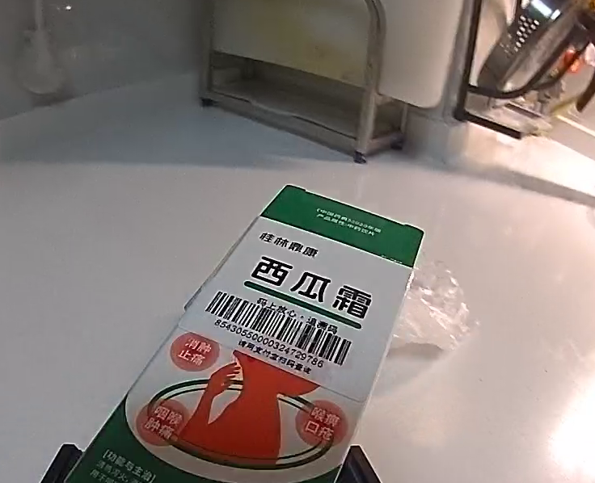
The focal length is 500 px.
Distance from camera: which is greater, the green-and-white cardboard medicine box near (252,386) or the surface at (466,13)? the surface at (466,13)
